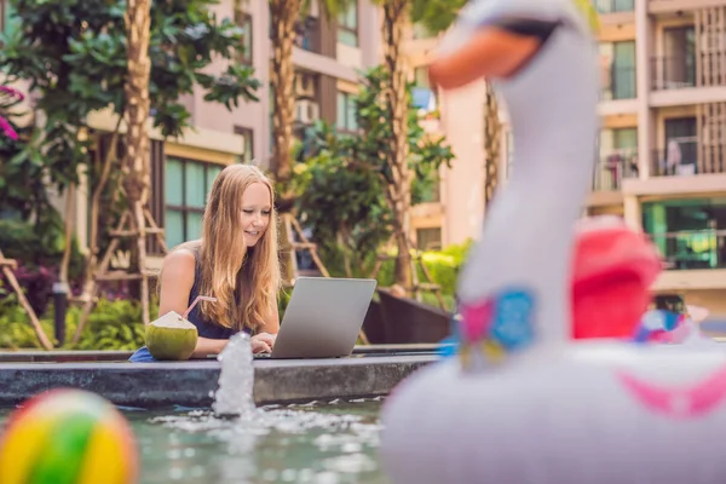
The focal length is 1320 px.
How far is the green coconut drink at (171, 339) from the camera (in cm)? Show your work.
Edges: (145, 335), (198, 335)
Real size ≈ 24.4 cm
Size in the image = 198 - 145 = 53 px
Depth = focal length × real size / size in the image = 1320 × 24.4 / 53 = 607.7 cm
